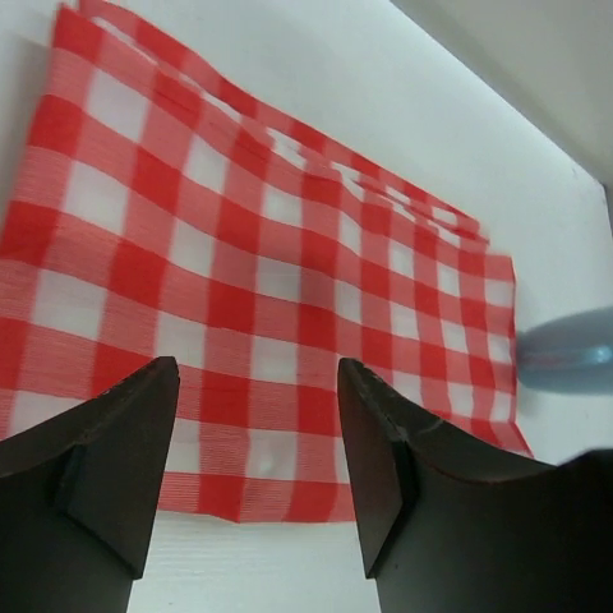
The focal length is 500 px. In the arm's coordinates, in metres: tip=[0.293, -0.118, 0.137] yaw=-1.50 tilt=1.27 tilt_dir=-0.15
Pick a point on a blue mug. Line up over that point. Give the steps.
Blue mug: pixel (591, 351)
Going straight down, the gripper lands at: (127, 408)
Gap right in the picture ≈ 0.393 m
Gap up in the picture ≈ 0.071 m
Picture right, in the arm's axes = (cos(yaw), sin(yaw)) = (cos(-1.50), sin(-1.50)) = (0.071, -0.997)
Picture up, in the arm's axes = (-sin(yaw), cos(yaw)) = (0.997, 0.071)
Move = gap right · picture right + gap up · picture up = 0.393 · (0.071, -0.997) + 0.071 · (0.997, 0.071) = (0.099, -0.387) m
New position = tip + move = (0.293, -0.118) + (0.099, -0.387) = (0.392, -0.505) m
Length of the move = √(0.099² + (-0.387)²) = 0.399 m
Lined up before the move (within 0.02 m)? 0.399 ≥ 0.02, so no
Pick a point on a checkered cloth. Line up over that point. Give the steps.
Checkered cloth: pixel (188, 224)
Going straight down, the gripper lands at: (127, 408)
Gap right in the picture ≈ 0.024 m
Gap up in the picture ≈ 0.106 m
Picture right, in the arm's axes = (cos(yaw), sin(yaw)) = (cos(-1.50), sin(-1.50)) = (0.071, -0.997)
Picture up, in the arm's axes = (-sin(yaw), cos(yaw)) = (0.997, 0.071)
Move = gap right · picture right + gap up · picture up = 0.024 · (0.071, -0.997) + 0.106 · (0.997, 0.071) = (0.107, -0.016) m
New position = tip + move = (0.293, -0.118) + (0.107, -0.016) = (0.400, -0.134) m
Length of the move = √(0.107² + (-0.016)²) = 0.108 m
Lined up before the move (within 0.02 m)? 0.108 ≥ 0.02, so no
